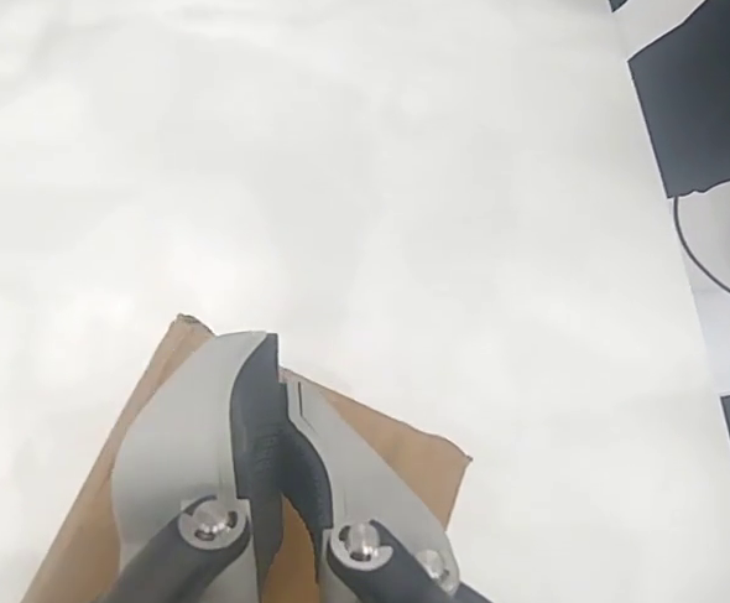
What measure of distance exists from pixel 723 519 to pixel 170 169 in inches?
11.00

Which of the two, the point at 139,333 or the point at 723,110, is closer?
the point at 139,333

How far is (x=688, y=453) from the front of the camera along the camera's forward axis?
26.9 cm

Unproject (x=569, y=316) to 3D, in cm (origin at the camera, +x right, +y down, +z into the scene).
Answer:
(9.1, 0.7, 27.7)

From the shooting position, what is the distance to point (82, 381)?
20.0cm

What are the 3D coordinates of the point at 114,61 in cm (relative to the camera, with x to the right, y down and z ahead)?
(-10.6, -10.2, 25.4)

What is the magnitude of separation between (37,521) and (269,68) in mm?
213

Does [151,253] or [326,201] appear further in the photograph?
[326,201]

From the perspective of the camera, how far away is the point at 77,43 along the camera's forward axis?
25.2 centimetres

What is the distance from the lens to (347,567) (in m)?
0.079

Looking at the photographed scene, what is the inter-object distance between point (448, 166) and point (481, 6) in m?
0.103

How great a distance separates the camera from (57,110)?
23.7 centimetres

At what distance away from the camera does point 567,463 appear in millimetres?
249

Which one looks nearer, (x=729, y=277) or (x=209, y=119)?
(x=209, y=119)

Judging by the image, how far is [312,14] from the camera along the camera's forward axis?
0.297m

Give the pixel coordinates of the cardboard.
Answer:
[400,456]

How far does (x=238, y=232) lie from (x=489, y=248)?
11.2 cm

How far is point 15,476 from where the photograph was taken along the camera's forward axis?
0.181 m
